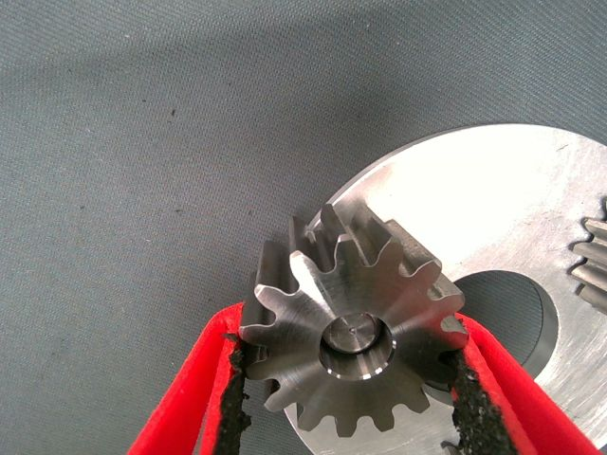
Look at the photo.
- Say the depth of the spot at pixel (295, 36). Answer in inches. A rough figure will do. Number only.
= 4
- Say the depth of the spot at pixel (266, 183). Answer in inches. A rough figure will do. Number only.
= 4
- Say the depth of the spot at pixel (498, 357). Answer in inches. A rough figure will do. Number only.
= 3
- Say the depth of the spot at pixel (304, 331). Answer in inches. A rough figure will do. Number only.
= 3
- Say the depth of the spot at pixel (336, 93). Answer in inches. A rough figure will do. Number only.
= 4
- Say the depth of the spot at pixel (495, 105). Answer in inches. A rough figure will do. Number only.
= 4
